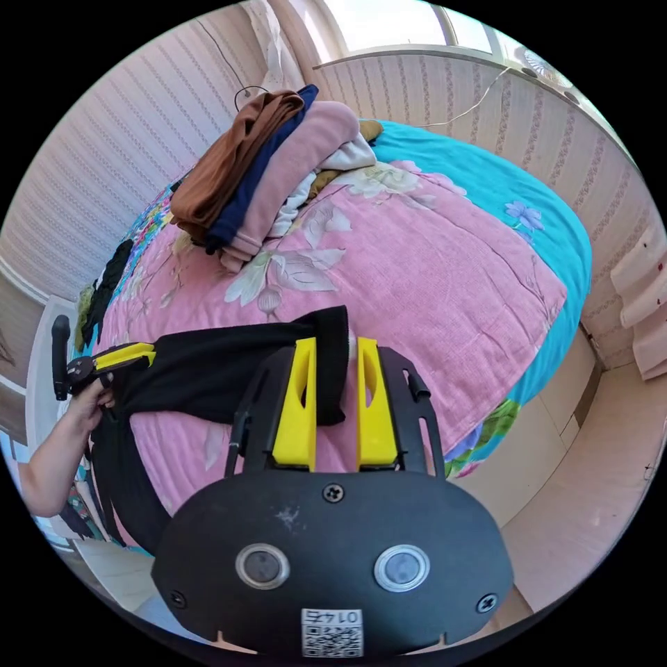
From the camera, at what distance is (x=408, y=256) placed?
19.9cm

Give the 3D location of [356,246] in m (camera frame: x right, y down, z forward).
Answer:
(0.024, -0.115, 0.219)

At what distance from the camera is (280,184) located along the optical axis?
223mm

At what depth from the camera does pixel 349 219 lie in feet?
0.778

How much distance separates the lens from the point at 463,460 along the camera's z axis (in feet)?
0.486

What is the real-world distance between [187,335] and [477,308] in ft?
1.200

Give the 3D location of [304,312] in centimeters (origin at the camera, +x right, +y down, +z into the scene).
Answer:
(-3.4, -3.2, 20.8)

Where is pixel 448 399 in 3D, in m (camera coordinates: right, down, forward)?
(0.095, 0.048, 0.146)

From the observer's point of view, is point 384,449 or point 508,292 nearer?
point 384,449

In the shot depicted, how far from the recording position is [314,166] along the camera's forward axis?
24.4cm

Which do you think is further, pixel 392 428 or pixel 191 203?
pixel 191 203

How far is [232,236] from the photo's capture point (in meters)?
0.218

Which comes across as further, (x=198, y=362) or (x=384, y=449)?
(x=198, y=362)

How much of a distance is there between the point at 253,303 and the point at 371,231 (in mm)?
176

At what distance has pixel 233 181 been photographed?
7.24 inches

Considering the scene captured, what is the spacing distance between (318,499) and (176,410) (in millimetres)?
288

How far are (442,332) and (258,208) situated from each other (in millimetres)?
277

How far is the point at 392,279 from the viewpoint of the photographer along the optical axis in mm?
193

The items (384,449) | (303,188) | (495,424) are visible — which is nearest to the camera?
(384,449)

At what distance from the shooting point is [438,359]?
15.7 centimetres

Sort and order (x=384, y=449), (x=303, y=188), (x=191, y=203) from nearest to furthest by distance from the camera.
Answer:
(x=384, y=449) < (x=191, y=203) < (x=303, y=188)

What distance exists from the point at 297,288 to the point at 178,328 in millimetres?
228

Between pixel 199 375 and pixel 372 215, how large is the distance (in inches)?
12.33
